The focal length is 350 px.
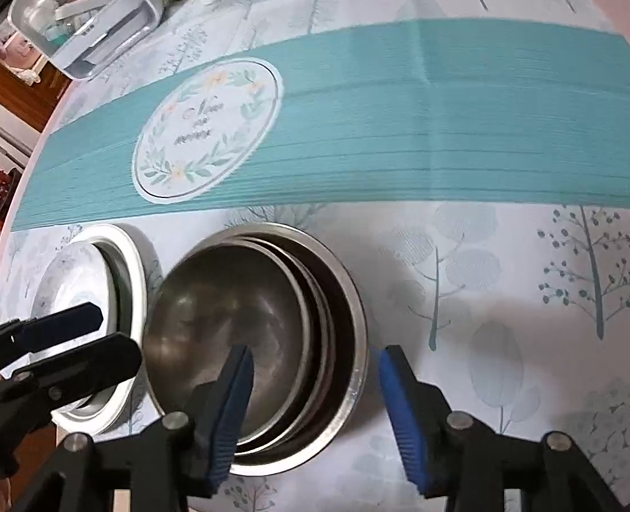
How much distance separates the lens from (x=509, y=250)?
0.203 meters

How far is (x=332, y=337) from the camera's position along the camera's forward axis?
0.163 metres

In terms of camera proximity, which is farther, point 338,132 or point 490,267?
point 338,132

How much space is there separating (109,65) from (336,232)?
2.163 feet

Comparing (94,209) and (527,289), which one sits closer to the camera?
(527,289)

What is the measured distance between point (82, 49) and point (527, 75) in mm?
737

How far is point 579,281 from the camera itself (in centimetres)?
17.8

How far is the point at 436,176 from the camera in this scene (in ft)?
0.779

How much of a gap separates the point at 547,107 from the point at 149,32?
690 millimetres

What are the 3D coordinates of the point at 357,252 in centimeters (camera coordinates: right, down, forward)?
(2.9, -0.2, 23.9)

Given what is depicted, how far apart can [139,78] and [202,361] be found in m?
0.500

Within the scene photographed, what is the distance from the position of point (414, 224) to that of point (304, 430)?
0.492ft

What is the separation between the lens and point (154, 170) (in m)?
0.350

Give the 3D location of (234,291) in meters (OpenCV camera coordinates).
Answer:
(-0.043, 0.019, 0.181)

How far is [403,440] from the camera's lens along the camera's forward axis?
8.6 cm

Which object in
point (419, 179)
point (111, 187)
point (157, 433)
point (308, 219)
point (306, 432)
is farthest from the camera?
point (111, 187)

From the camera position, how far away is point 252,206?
284mm

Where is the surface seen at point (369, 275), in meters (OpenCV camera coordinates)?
(0.036, 0.013, 0.231)

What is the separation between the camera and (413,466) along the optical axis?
7.3 centimetres

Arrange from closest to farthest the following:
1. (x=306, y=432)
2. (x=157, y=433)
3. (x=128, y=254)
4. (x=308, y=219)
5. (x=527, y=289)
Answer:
1. (x=157, y=433)
2. (x=306, y=432)
3. (x=527, y=289)
4. (x=308, y=219)
5. (x=128, y=254)

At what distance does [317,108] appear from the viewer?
0.297 metres

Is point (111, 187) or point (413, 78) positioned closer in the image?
point (413, 78)

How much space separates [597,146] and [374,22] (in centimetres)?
26.3
